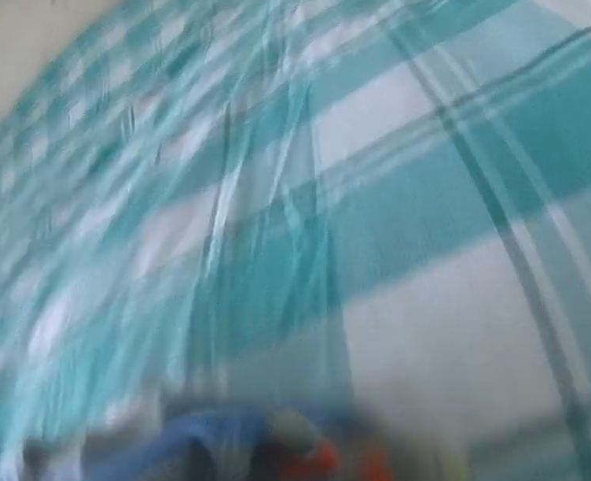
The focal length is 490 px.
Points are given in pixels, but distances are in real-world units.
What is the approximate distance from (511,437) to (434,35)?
265 millimetres

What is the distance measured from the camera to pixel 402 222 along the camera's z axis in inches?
8.27

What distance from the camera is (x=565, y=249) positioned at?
0.499ft

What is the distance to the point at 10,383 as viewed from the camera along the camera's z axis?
38.7 centimetres

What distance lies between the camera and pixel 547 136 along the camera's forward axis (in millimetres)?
186

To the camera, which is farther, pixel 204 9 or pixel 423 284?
pixel 204 9

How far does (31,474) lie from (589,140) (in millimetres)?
373

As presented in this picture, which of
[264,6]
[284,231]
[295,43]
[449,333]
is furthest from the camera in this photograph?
[264,6]

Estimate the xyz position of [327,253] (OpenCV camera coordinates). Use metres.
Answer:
(0.015, 0.006, 0.228)

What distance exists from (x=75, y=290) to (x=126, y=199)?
0.117 meters

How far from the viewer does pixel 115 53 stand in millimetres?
1165

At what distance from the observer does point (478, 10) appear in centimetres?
28.9

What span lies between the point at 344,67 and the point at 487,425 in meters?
0.289

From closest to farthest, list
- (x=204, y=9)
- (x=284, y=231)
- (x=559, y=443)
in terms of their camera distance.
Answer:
1. (x=559, y=443)
2. (x=284, y=231)
3. (x=204, y=9)

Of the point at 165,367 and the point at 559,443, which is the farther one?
the point at 165,367

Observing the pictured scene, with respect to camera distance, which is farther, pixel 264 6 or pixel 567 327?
pixel 264 6

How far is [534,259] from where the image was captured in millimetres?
158

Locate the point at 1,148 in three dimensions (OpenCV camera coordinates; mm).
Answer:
(-965, -352, 1406)

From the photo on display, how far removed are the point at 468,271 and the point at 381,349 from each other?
1.74 inches

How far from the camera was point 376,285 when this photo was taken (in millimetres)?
197

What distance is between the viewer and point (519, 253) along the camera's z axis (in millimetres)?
164

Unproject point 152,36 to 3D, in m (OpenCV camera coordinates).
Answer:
(-0.333, -0.520, 1.099)

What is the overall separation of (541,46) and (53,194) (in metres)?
0.894
